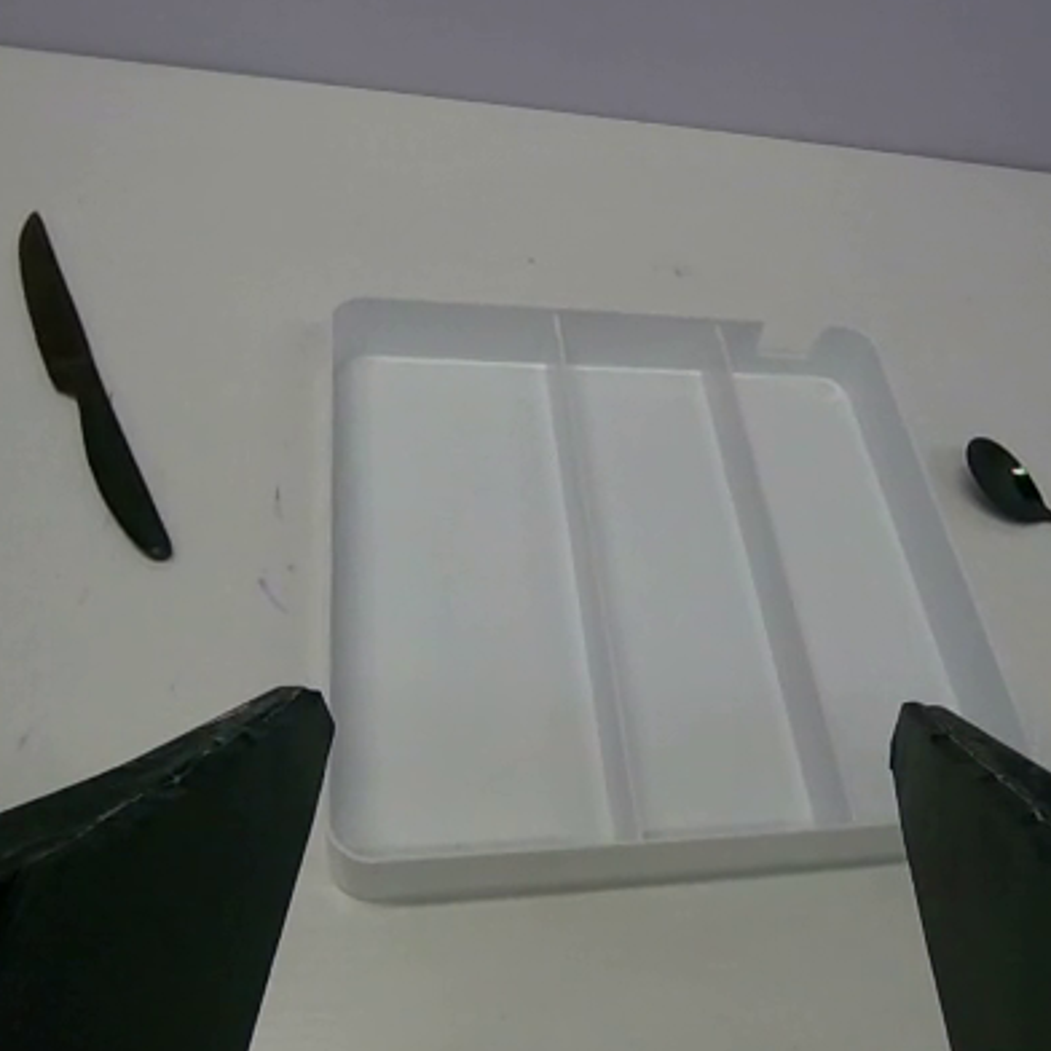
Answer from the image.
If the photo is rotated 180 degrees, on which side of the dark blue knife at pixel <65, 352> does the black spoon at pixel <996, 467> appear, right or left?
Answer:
Left.
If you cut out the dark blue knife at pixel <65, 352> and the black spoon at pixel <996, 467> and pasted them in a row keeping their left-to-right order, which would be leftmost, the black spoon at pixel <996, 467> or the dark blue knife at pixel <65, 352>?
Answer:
The dark blue knife.
